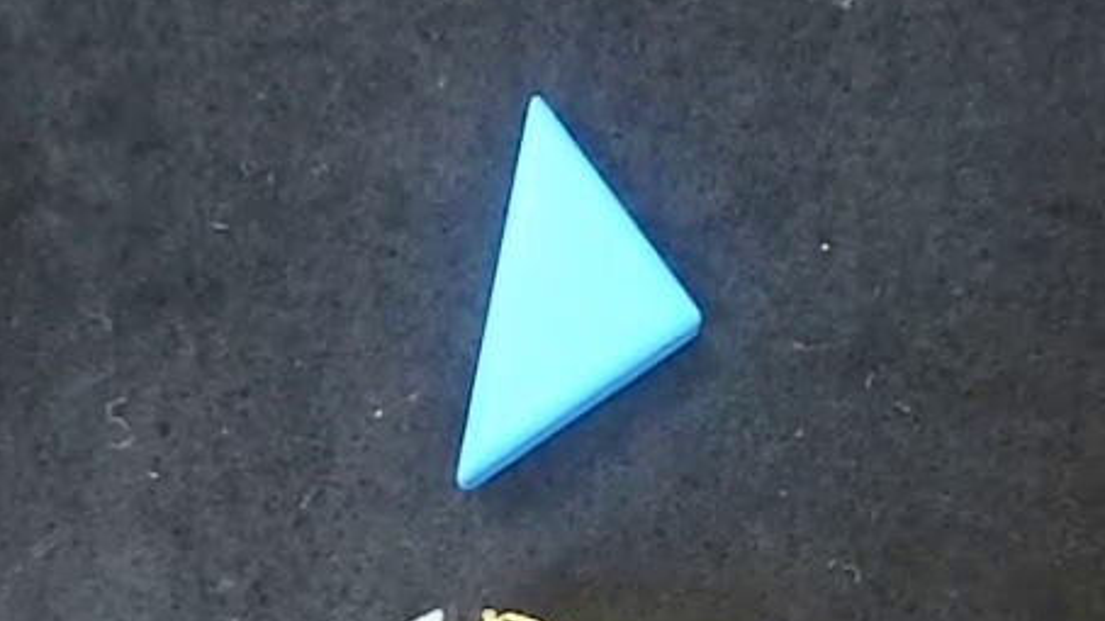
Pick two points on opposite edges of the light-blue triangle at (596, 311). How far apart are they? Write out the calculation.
Real size ≈ 2.4 cm
Edges: (489, 291), (697, 331)
Apparent size = √((697 − 489)² + (331 − 291)²) = 212 px
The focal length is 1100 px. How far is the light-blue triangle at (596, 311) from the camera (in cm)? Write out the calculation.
Distance from the camera = focal length × real size / apparent size = 1100 × 2.4 / 212 = 12.5 cm
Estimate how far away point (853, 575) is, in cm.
13.0
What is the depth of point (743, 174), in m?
0.134
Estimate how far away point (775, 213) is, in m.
0.134
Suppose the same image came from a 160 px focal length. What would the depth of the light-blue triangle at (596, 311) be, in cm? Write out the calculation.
Distance from the camera = focal length × real size / apparent size = 160 × 2.4 / 212 = 1.8 cm
